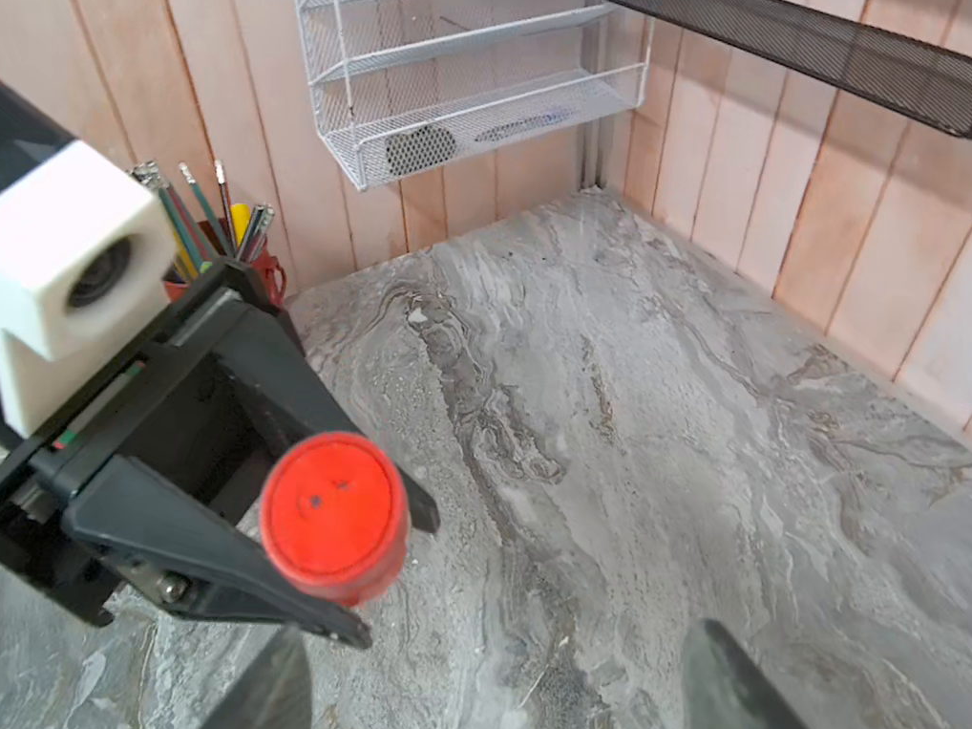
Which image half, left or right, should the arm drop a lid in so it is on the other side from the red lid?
right
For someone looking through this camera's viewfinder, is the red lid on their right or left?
left
